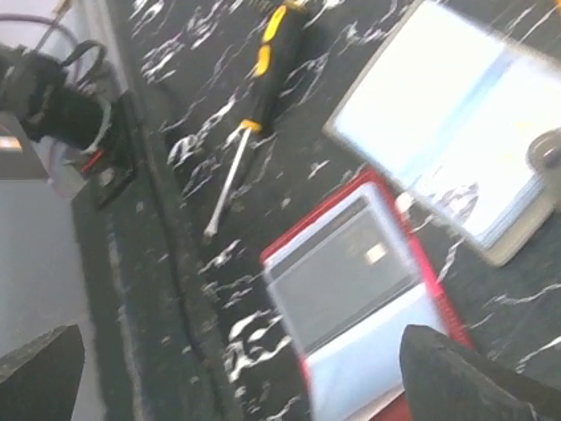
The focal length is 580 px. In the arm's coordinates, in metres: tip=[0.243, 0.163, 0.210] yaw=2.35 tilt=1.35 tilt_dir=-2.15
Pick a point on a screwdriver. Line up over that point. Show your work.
Screwdriver: at (287, 20)
Where the gripper would land: (499, 412)
Offset right in the image ≈ -0.097 m
Offset up in the image ≈ 0.303 m
Image right, in the arm's axes = (cos(yaw), sin(yaw)) = (cos(2.35), sin(2.35)) = (-0.703, 0.711)
Image up, in the arm's axes = (-sin(yaw), cos(yaw)) = (-0.711, -0.703)
Move = offset right * image right + offset up * image up = -0.097 * (-0.703, 0.711) + 0.303 * (-0.711, -0.703) = (-0.147, -0.282) m
New position = tip + move = (0.243, 0.163) + (-0.147, -0.282) = (0.096, -0.119) m
Length of the move = sqrt((-0.147)^2 + (-0.282)^2) = 0.318 m
Already lined up (within 0.02 m)? 0.318 >= 0.02, so no
